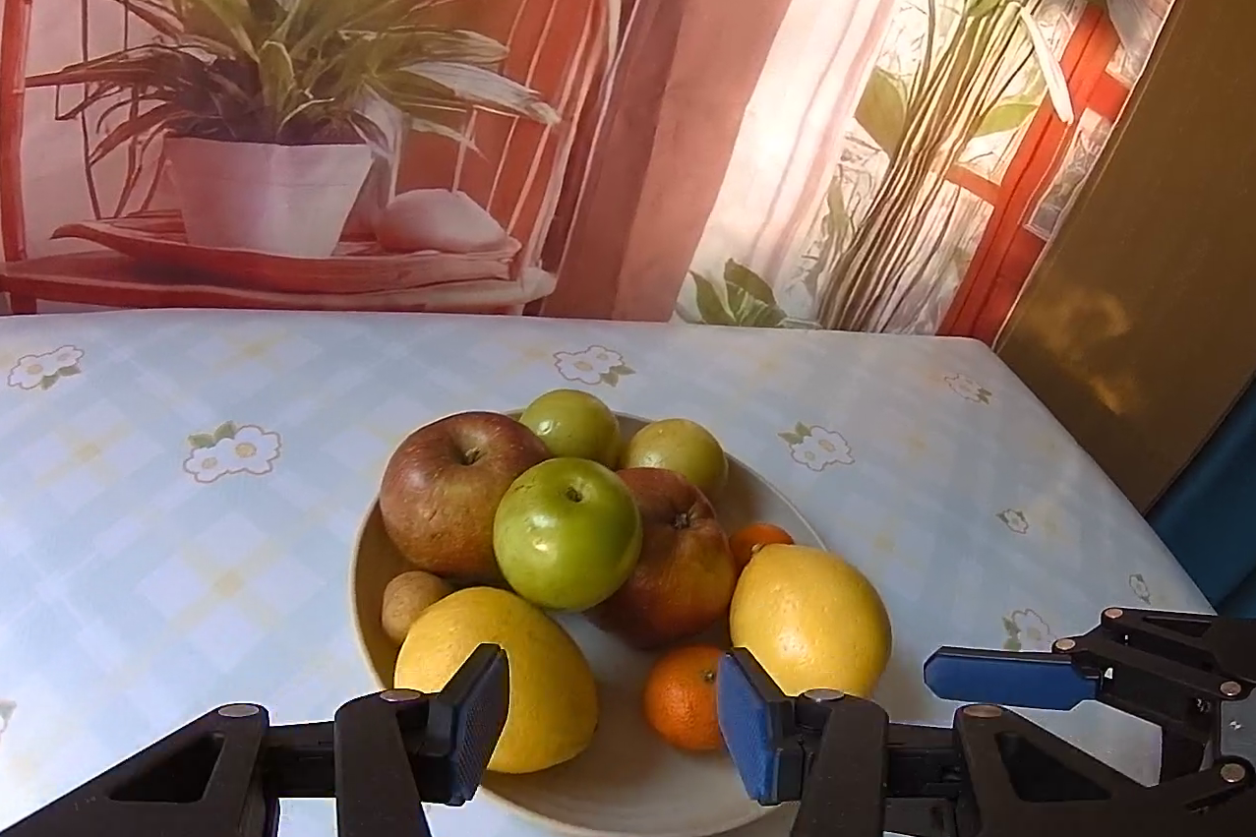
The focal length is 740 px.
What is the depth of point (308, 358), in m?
0.36
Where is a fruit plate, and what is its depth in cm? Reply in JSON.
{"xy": [631, 784], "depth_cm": 23.5}
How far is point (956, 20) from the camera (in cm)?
43.7
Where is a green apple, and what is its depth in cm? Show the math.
Pixel: (566, 526)
Edge pixels: (568, 458), (568, 610)
Size in pixels = 610 - 458 = 152 px
Actual size ≈ 4.5 cm
Distance from the camera = focal length × actual size / size in pixels = 740 × 4.5 / 152 = 21.9 cm
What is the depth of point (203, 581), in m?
0.25
